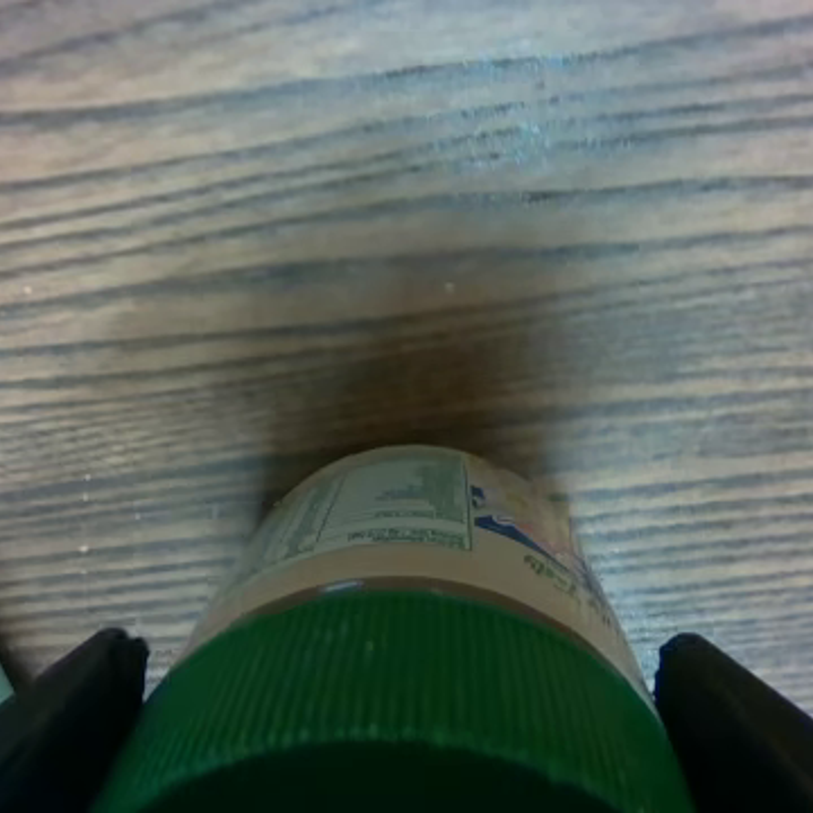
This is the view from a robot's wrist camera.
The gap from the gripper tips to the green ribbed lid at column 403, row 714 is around 32 mm.
